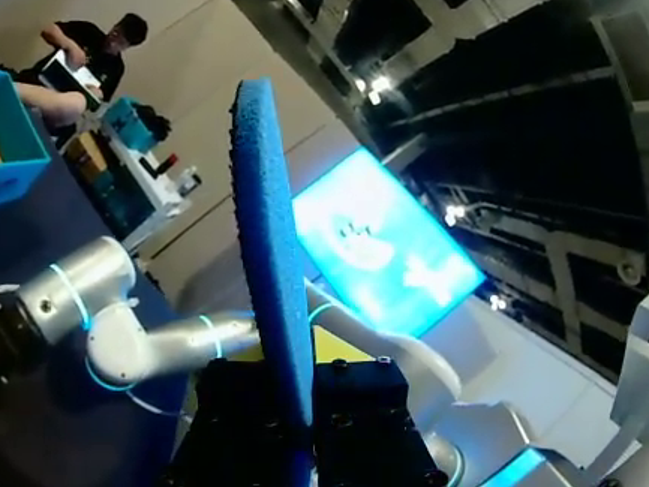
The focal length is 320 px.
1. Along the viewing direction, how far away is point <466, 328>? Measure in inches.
I'd estimate 92.3 in.
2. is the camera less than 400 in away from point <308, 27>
yes
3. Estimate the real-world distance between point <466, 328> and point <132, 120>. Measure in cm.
About 277.0 cm, straight-line.
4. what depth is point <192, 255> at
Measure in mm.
About 2103 mm.
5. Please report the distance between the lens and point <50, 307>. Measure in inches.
11.3 in from the camera.
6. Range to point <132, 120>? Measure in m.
Estimated at 1.430 m.
